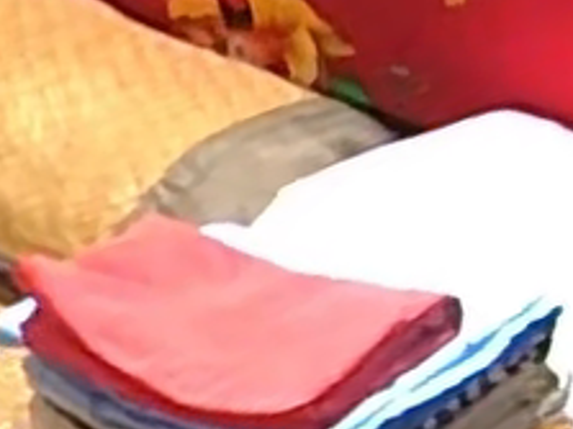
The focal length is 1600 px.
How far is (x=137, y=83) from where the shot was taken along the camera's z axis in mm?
1427

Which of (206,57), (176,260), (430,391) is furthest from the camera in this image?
(206,57)

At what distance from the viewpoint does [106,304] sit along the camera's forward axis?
910 millimetres

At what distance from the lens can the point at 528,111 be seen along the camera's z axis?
1.314 m

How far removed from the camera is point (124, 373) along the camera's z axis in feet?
2.852

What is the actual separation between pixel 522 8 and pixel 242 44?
330mm

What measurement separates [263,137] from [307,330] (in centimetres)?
50.3

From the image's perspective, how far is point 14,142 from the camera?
133.6cm

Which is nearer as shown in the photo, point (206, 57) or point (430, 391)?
point (430, 391)

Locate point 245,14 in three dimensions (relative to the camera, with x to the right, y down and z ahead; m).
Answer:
(-0.038, -0.186, 1.507)

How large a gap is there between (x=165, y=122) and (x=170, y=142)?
4.3cm

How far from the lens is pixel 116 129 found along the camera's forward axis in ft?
4.418

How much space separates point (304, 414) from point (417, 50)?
677 millimetres

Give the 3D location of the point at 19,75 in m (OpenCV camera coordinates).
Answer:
(-0.233, -0.121, 1.427)

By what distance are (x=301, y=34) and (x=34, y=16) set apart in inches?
10.08

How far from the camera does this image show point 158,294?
0.913 m

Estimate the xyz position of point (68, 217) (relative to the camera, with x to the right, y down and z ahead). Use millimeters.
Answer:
(-172, 2, 1283)

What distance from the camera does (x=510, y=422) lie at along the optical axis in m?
0.899

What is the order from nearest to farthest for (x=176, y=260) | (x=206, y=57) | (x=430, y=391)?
(x=430, y=391), (x=176, y=260), (x=206, y=57)

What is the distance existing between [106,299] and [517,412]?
0.794 ft

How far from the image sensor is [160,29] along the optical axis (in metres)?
1.591
